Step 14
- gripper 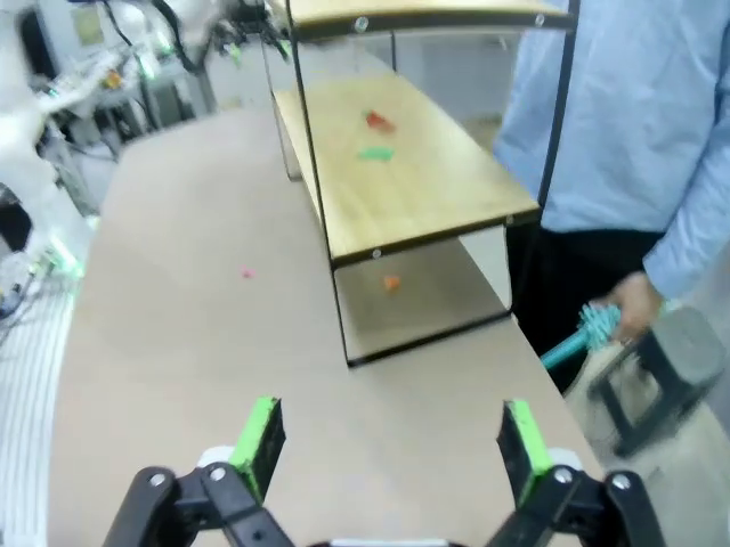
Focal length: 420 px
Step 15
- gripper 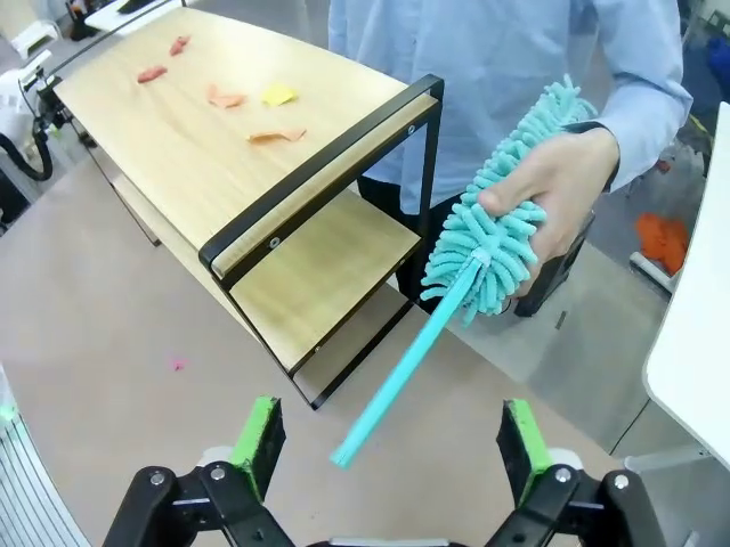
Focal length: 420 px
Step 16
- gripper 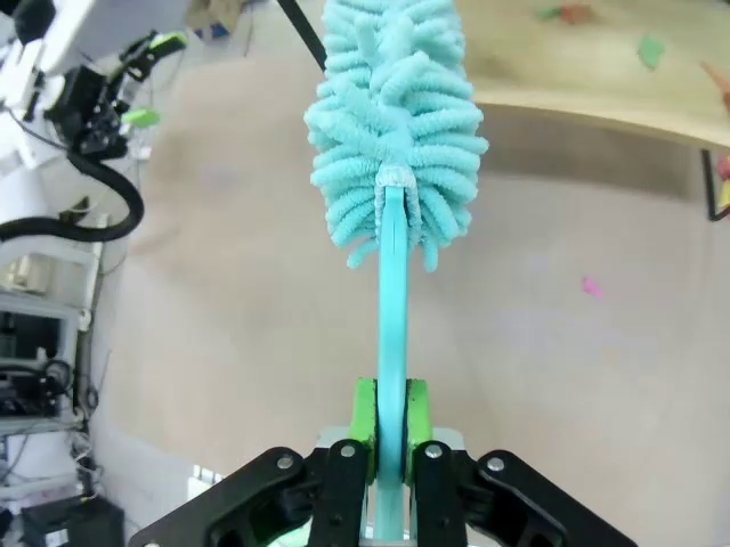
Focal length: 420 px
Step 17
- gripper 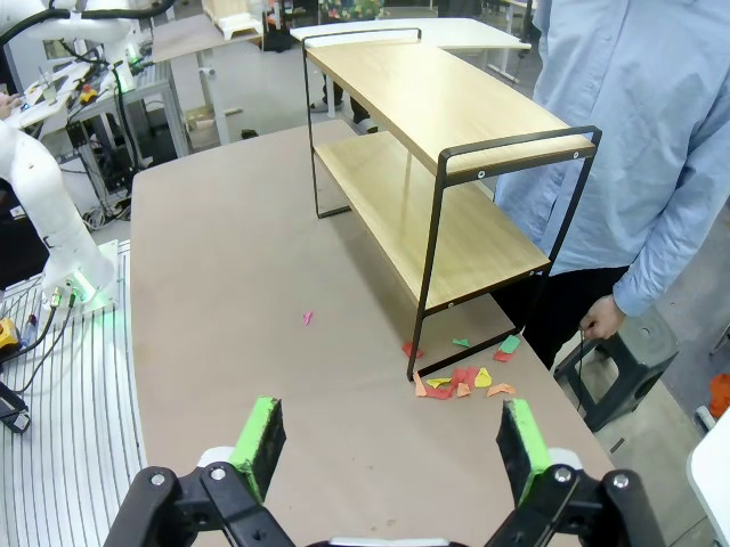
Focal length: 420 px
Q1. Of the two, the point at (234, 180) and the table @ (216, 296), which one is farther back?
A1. point at (234, 180)

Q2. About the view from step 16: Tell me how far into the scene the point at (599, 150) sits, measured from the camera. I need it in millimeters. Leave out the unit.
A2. 372

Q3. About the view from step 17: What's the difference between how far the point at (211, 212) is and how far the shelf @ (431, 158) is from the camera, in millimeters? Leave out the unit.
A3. 558

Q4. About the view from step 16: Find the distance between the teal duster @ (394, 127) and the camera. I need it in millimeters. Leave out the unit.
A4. 131

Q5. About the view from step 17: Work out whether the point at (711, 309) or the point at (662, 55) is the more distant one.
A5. point at (711, 309)

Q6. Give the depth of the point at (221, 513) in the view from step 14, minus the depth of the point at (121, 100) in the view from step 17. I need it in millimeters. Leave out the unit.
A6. -1579

